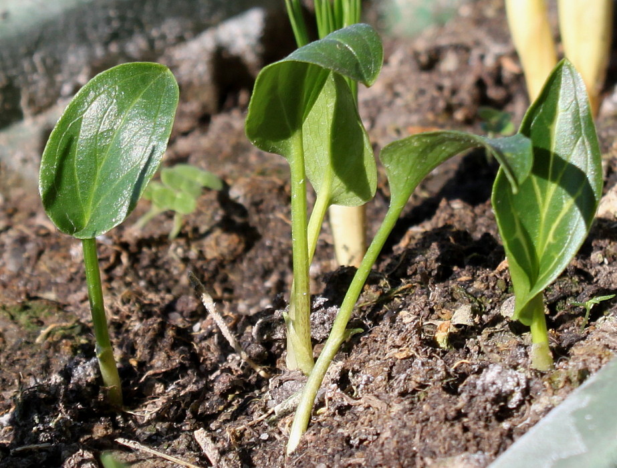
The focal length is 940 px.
Operator: Would you mind estimating how wide the pale yellow stem at pixel x=348, y=234 is in m?
Robot: 0.009
Operator: Can you tell how far the tiny green sprout at pixel x=105, y=169 is from the camera in m?
Robot: 0.194
Operator: What would you say the width of the oval green leaf at pixel x=551, y=188 is in m?
Robot: 0.020
Operator: Can I get the width of the young sprout at pixel x=315, y=147 in m?
Robot: 0.026
Operator: Give me a length estimate for the oval green leaf at pixel x=551, y=188. I need it in m.
Robot: 0.050
